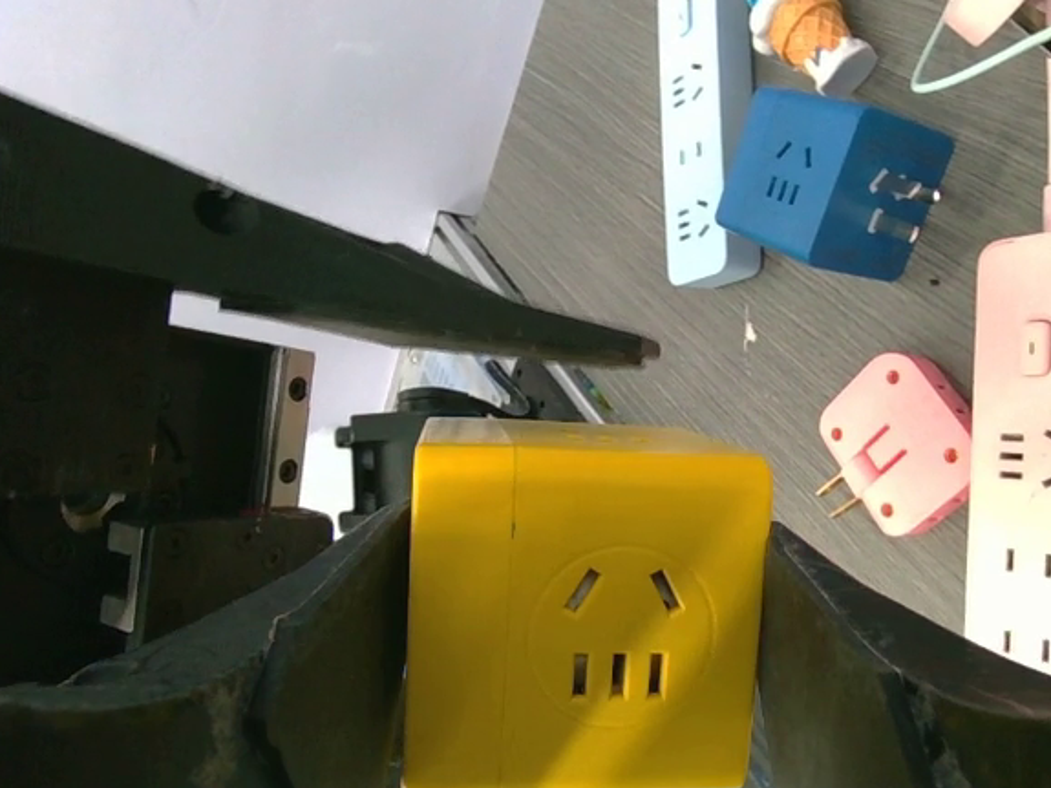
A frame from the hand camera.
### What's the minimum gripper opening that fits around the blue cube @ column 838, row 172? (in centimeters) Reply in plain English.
For the blue cube @ column 838, row 172, the width is 5.7 cm.

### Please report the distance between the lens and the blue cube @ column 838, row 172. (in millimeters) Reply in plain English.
The camera sees the blue cube @ column 838, row 172 at a depth of 286 mm.

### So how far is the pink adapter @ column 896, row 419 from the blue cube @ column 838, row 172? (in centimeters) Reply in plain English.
The blue cube @ column 838, row 172 lies at a distance from the pink adapter @ column 896, row 419 of about 9.9 cm.

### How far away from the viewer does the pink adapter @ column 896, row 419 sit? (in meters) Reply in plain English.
Measured from the camera, the pink adapter @ column 896, row 419 is 0.316 m away.

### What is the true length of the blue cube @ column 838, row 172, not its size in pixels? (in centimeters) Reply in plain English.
Tip to tip, the blue cube @ column 838, row 172 measures about 8.0 cm.

